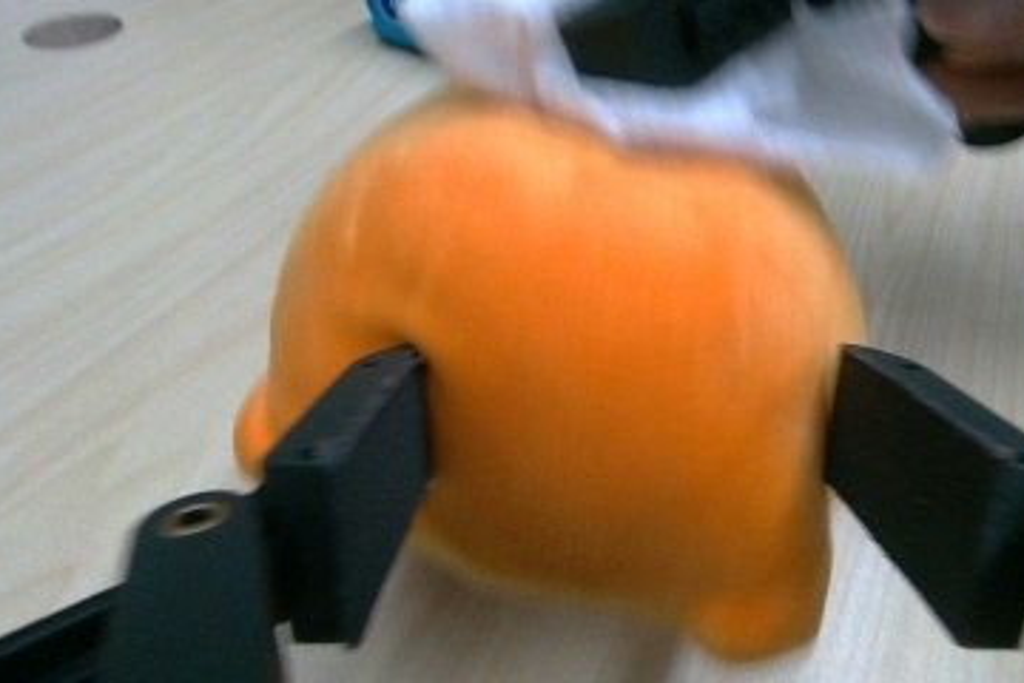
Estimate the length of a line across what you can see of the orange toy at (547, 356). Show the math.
Actual size ≈ 8.7 cm
Edges: (283, 280), (822, 435)
Size in the image = √((822 − 283)² + (435 − 280)²) = 561 px
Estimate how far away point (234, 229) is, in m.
0.243
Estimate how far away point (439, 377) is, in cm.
8.7
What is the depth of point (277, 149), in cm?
28.0
